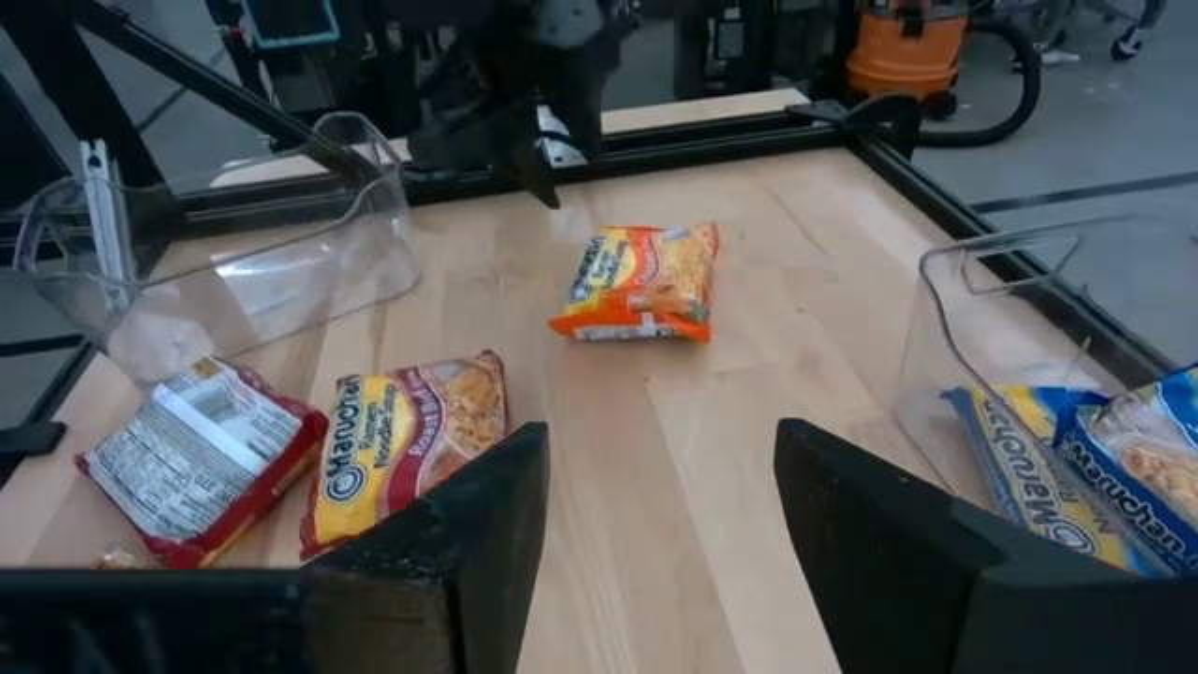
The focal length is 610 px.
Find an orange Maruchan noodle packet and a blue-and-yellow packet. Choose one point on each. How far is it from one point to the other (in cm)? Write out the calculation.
Orange Maruchan noodle packet: pixel (642, 281), depth ≈ 44.3 cm
Blue-and-yellow packet: pixel (1041, 504), depth ≈ 29.1 cm
Gap in the image plane ≈ 22.0 cm
Depth gap = 44.3 − 29.1 = 15.2 cm
Straight-line distance = √(gap in the image plane² + depth gap²) = √(22.0² + 15.2²) = 26.7 cm
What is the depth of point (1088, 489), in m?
0.282
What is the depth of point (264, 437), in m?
0.348
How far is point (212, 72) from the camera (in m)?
0.522
